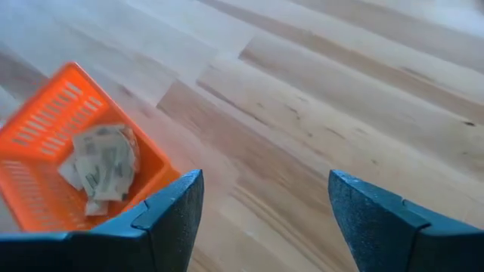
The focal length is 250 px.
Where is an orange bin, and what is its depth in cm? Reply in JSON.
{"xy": [71, 106], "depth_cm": 24.3}
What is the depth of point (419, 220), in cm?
6.2
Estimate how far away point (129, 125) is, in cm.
19.2
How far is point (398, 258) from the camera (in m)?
0.065
